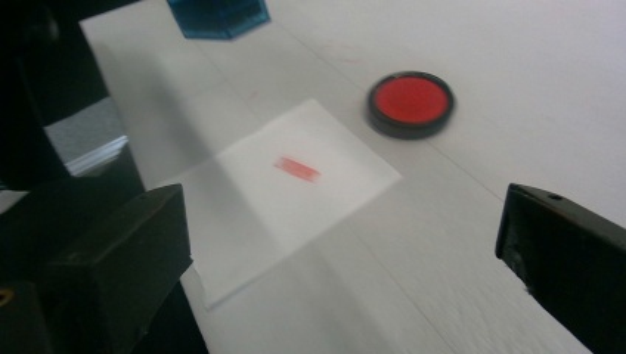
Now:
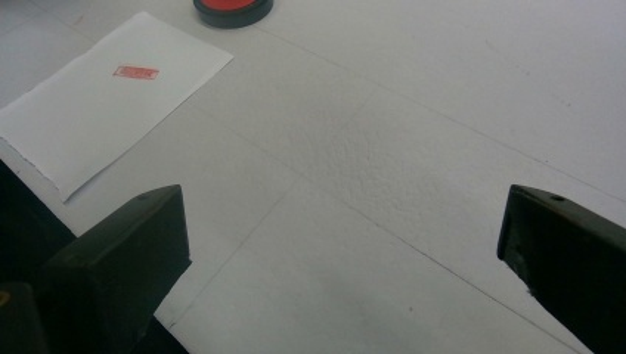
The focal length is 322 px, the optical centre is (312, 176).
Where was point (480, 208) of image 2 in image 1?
out of view
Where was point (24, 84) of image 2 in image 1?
[195, 156]
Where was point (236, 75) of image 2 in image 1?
[402, 203]
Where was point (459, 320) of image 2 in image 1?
out of view
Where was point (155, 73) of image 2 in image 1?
[316, 174]
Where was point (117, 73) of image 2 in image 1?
[278, 164]
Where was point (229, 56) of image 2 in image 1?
[396, 175]
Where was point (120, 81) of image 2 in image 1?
[280, 176]
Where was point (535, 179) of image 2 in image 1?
out of view
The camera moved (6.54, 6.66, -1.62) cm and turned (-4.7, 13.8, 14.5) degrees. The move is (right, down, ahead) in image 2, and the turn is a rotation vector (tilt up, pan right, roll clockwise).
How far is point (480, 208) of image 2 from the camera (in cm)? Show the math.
In image 1: out of view, so can't triangulate
Depth by eye ~ 18.1 cm
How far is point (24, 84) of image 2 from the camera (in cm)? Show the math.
In image 1: (195, 156)
Lens distortion: small
With the camera's turn undone = (195, 156) rotated by (4.7, -13.8, -14.5) degrees = (91, 170)
Disparity in y = 170 - 84 = 86 px
Pixels from centre = 170 - 176 = -6 px
Depth = (focal length * move down - pixels from centre * move ahead) / disparity = (322 * 6.66 - (-6) * (-1.62)) / 86 = (2144.52 - 9.72) / 86 = 2134.8 / 86 = 24.8 cm
